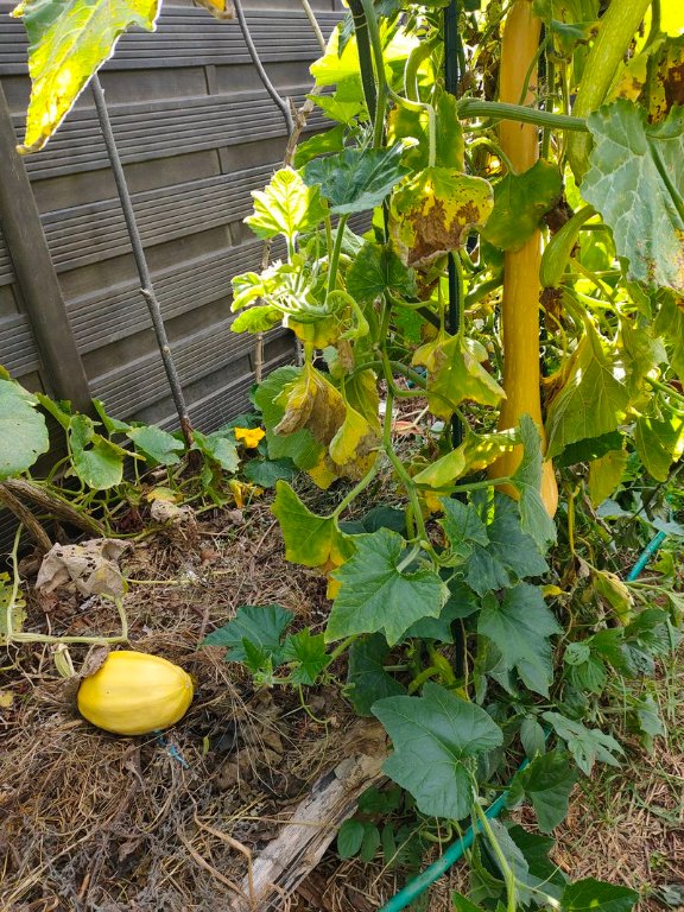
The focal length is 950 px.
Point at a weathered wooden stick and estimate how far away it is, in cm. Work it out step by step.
Pixel: (316, 819)
Endpoints: (249, 910), (382, 729)
Apparent size = √((382 − 249)² + (910 − 729)²) = 225 px
Physical size ≈ 37.8 cm
Depth = focal length × physical size ÷ apparent size = 950 × 37.8 ÷ 225 = 159.6 cm
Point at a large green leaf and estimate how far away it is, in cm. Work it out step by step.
Pixel: (437, 747)
Endpoints: (423, 688), (457, 819)
Apparent size = √((457 − 423)² + (819 − 688)²) = 135 px
Physical size ≈ 20.6 cm
Depth = focal length × physical size ÷ apparent size = 950 × 20.6 ÷ 135 = 145.0 cm
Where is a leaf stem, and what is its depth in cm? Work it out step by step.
Pixel: (519, 114)
Endpoints: (458, 105), (588, 127)
Apparent size = √((588 − 458)² + (127 − 105)²) = 132 px
Physical size ≈ 17.1 cm
Depth = focal length × physical size ÷ apparent size = 950 × 17.1 ÷ 132 = 123.1 cm
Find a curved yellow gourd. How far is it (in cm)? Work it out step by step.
Pixel: (134, 694)
Endpoints: (77, 700), (191, 688)
Apparent size = √((191 − 77)² + (700 − 688)²) = 115 px
Physical size ≈ 20.6 cm
Depth = focal length × physical size ÷ apparent size = 950 × 20.6 ÷ 115 = 170.2 cm
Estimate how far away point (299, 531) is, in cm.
148.9
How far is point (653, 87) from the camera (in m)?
1.234
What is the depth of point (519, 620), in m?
1.578
